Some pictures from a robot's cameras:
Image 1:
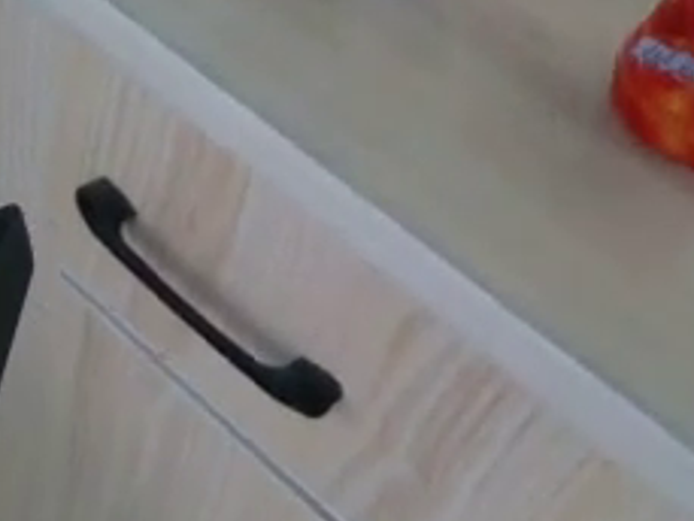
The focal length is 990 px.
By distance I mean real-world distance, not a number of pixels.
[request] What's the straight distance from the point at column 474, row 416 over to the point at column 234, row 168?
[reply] about 11.7 centimeters
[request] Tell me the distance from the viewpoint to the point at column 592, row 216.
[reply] about 34.0 centimeters
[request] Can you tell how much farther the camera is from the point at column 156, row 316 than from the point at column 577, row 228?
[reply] about 8.8 centimeters
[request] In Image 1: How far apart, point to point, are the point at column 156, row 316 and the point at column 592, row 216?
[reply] about 18.9 centimeters
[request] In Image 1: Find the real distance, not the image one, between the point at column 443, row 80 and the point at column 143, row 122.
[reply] about 11.2 centimeters
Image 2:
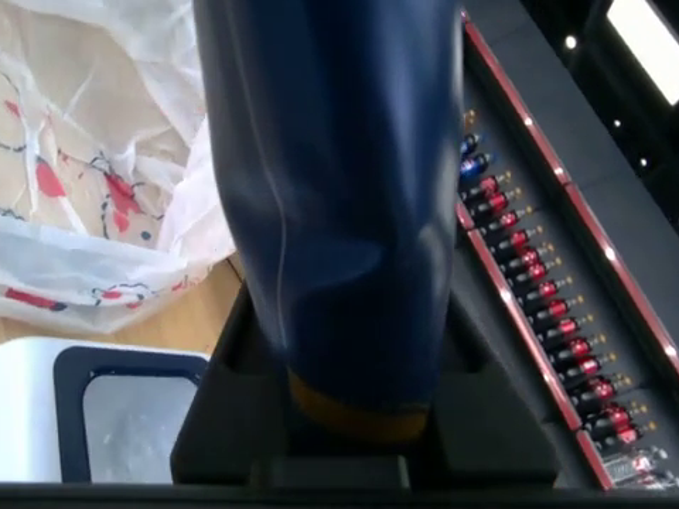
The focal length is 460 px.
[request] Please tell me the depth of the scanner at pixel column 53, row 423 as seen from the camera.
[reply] about 15.3 centimeters
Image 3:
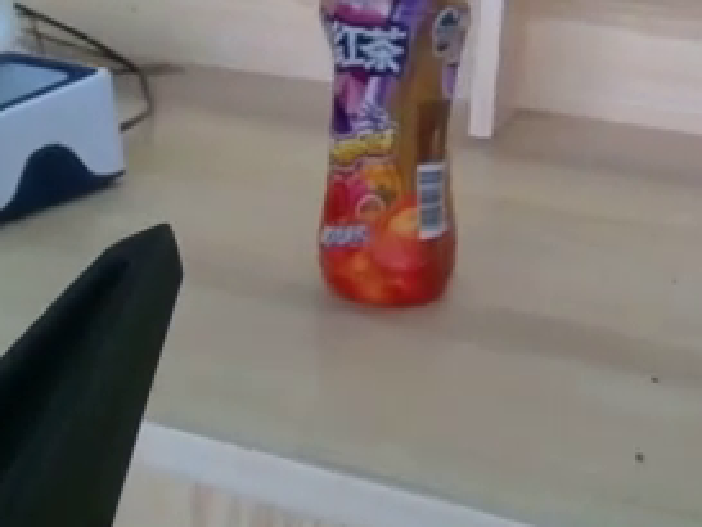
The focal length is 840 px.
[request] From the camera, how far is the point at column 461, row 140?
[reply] about 62.7 centimeters
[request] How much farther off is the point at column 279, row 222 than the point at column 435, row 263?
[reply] about 10.1 centimeters
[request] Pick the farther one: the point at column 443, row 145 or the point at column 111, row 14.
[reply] the point at column 111, row 14
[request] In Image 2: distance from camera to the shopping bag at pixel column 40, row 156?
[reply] about 28.9 centimeters
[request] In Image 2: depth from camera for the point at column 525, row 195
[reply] about 202.0 centimeters
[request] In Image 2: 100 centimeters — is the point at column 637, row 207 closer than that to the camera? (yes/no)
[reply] no
